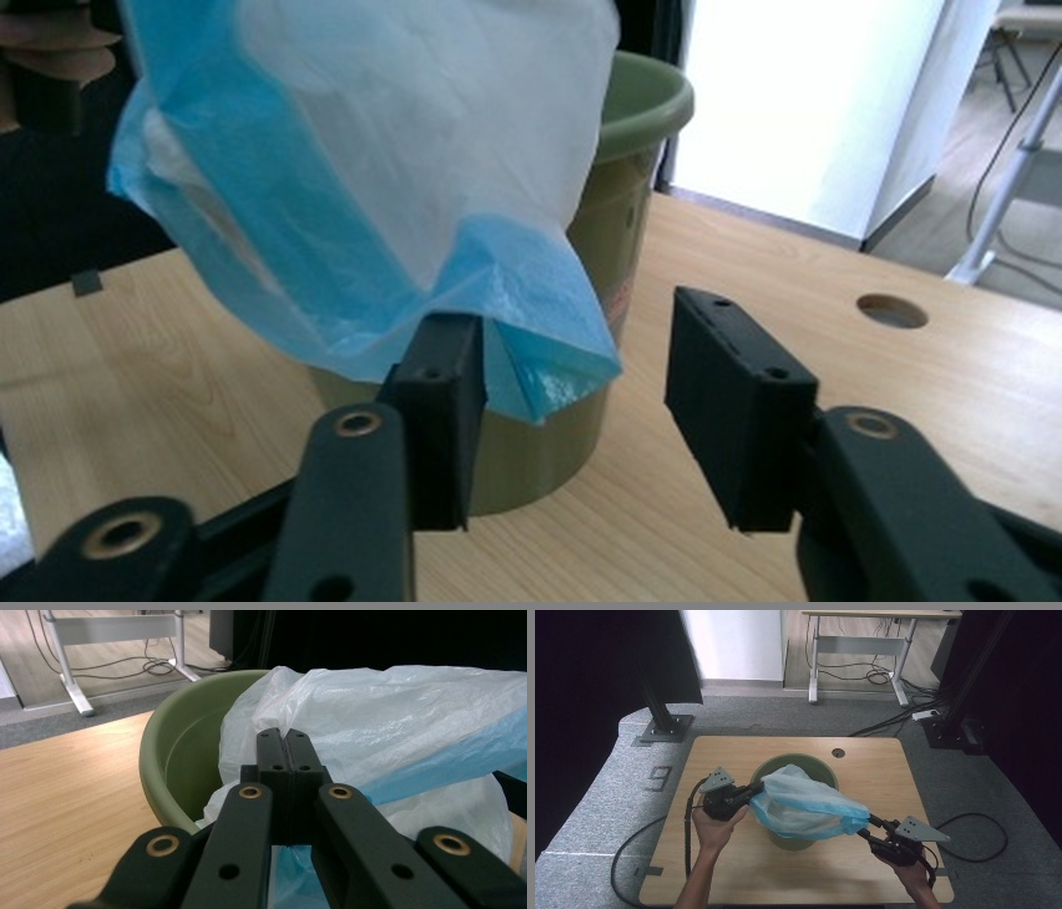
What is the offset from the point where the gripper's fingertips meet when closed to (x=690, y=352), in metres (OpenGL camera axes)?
(0.019, -0.001, 0.017)

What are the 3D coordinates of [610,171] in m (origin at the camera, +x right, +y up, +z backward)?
(0.028, 0.045, -0.189)

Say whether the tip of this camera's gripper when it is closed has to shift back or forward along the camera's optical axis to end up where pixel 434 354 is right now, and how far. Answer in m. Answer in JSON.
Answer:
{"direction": "back", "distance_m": 0.034}

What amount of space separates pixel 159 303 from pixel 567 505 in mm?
391

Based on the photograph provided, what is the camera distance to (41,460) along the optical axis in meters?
0.32

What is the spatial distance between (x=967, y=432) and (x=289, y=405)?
0.42 metres

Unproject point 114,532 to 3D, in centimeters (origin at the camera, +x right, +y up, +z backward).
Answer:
(-4.2, -2.3, -5.5)

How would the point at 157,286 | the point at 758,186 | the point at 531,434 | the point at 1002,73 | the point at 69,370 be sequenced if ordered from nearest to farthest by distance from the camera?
the point at 531,434, the point at 69,370, the point at 157,286, the point at 758,186, the point at 1002,73

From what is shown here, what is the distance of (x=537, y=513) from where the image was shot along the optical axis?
28.3 cm

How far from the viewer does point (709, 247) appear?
52.3cm

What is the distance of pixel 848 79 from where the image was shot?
153.8cm

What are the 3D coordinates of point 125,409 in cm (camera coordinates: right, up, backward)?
(-26.4, -7.1, -35.4)

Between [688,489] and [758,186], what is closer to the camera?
[688,489]

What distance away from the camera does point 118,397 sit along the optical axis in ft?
1.19

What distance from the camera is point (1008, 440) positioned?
12.47 inches

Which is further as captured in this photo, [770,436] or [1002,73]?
[1002,73]

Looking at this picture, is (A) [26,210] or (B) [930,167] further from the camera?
(B) [930,167]

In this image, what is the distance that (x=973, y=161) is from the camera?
2389 millimetres

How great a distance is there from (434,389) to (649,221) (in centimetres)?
52.9

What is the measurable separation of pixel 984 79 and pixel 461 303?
4.74m

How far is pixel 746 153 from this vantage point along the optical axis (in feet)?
5.95

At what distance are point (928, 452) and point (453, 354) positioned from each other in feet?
0.20

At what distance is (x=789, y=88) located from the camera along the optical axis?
1644mm

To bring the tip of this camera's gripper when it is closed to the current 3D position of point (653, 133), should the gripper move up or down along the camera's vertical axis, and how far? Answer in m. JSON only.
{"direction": "up", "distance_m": 0.065}

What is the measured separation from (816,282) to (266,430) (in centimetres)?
44.3

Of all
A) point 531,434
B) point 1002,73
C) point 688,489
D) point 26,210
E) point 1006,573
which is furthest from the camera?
point 1002,73

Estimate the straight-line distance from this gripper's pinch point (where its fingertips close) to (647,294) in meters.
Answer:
0.35
